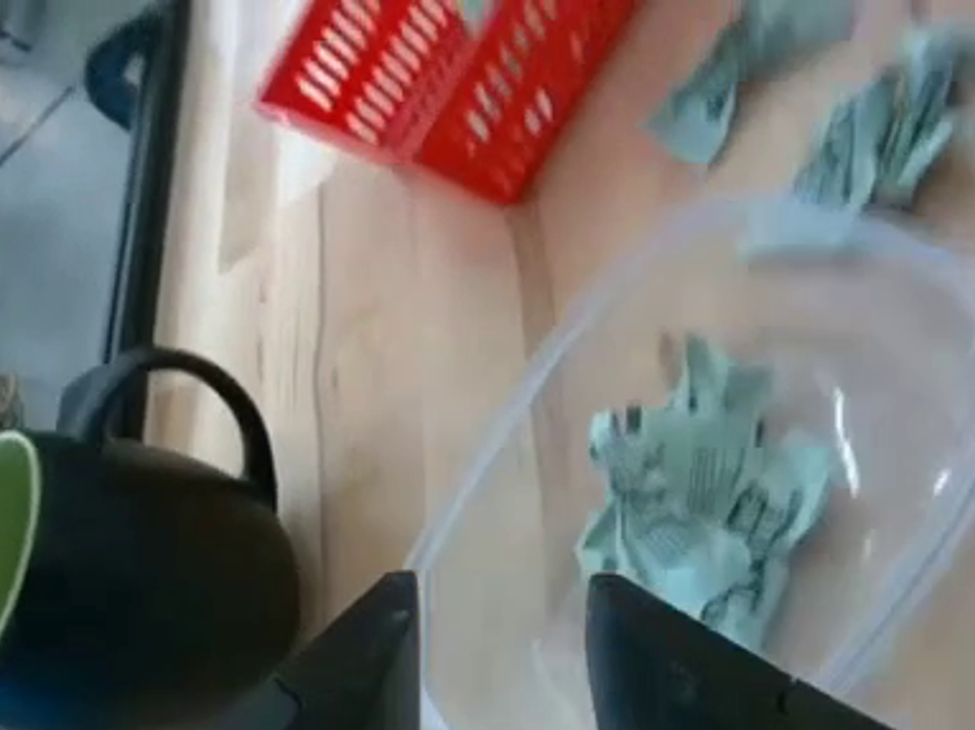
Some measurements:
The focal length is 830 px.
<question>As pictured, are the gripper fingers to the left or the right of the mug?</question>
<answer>Right.</answer>
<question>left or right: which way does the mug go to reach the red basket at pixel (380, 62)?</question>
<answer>Right.</answer>
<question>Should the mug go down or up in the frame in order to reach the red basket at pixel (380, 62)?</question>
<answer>Up.</answer>
